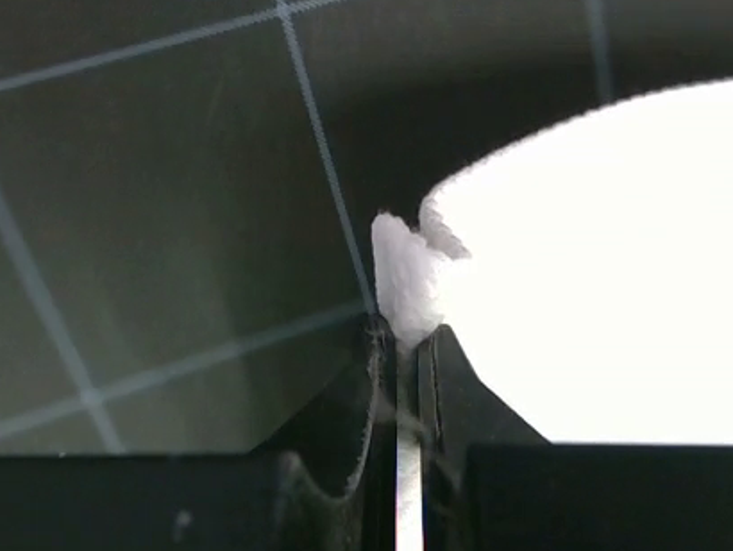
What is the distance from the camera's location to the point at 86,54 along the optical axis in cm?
21.7

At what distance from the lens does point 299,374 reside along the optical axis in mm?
270

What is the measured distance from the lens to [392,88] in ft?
0.784

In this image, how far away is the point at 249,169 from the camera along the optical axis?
0.239 meters

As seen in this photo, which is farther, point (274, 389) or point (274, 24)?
point (274, 389)

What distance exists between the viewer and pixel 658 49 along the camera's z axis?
0.253 m

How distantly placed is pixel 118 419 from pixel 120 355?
0.026 meters

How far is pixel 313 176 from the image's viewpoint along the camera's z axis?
0.244m

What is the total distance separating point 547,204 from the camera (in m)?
0.191

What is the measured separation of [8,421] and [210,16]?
0.504 feet

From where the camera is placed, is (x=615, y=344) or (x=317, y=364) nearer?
(x=615, y=344)

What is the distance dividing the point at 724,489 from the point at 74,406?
0.256 metres

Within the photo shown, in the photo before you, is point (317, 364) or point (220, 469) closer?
point (220, 469)

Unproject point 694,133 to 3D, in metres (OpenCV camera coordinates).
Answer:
(0.100, -0.043, 0.205)

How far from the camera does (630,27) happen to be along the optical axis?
0.248m

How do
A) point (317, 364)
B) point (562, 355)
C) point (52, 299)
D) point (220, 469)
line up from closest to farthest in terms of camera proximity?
point (220, 469) < point (562, 355) < point (52, 299) < point (317, 364)

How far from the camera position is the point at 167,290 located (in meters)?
0.248

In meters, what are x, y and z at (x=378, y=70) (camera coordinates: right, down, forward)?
(0.004, -0.069, 0.236)

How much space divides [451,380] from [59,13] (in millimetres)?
175

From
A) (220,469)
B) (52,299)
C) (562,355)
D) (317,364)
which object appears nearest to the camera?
(220,469)

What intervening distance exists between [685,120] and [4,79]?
0.672ft

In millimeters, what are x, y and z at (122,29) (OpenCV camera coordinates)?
(-74, -75, 216)

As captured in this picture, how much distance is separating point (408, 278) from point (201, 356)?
0.480 ft
